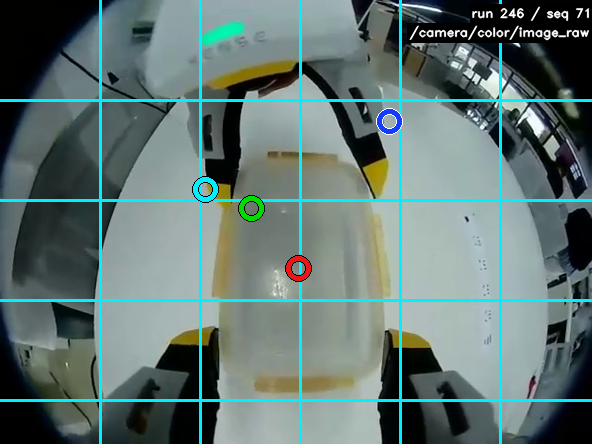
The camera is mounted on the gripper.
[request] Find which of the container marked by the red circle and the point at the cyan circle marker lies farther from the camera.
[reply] The point at the cyan circle marker
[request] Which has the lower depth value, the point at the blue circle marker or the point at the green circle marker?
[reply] The point at the green circle marker
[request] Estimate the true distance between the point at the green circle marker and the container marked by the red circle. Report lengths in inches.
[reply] ~2.1 inches
